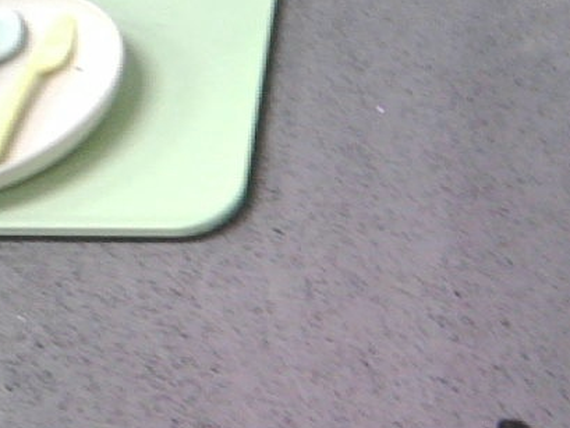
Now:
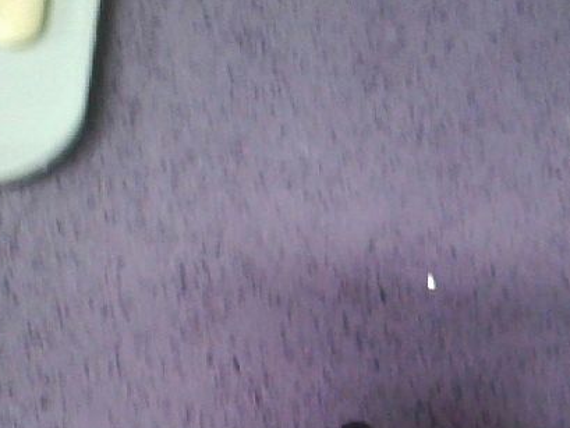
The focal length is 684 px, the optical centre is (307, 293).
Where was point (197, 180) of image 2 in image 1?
[318, 229]
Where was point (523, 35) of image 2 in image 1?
[552, 126]
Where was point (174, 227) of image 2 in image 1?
[303, 258]
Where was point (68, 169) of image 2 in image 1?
[231, 228]
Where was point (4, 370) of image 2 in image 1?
[189, 347]
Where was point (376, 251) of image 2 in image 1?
[452, 263]
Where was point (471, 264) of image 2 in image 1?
[529, 266]
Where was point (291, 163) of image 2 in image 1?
[385, 215]
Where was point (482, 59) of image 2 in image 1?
[522, 143]
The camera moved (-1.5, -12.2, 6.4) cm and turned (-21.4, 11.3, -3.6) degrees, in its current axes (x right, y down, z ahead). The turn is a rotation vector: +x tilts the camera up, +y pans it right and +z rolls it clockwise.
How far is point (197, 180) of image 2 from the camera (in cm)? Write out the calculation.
Same point in image 1: (318, 229)
Lens distortion: small
With the camera's turn undone = (318, 229) rotated by (21.4, -11.3, 3.6) degrees = (187, -60)
Shift in y = -60 − 180 = -240 px
Pixels from centre = -60 − 293 = -353 px
Depth = (focal length × move down − pixels from centre × move ahead) / shift = (684 × (-12.2) − (-353) × 6.4) / (-240) = (-8344.8 − (-2259.2)) / (-240) = -6085.6 / (-240) = 25.4 cm
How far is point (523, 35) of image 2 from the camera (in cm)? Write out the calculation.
Same point in image 1: (552, 126)
Lens distortion: small
With the camera's turn undone = (552, 126) rotated by (21.4, -11.3, 3.6) degrees = (455, -154)
Shift in y = -154 − 35 = -189 px
Pixels from centre = -154 − 293 = -447 px
Depth = (focal length × move down − pixels from centre × move ahead) / shift = (684 × (-12.2) − (-447) × 6.4) / (-189) = (-8344.8 − (-2860.8)) / (-189) = -5484 / (-189) = 29.0 cm
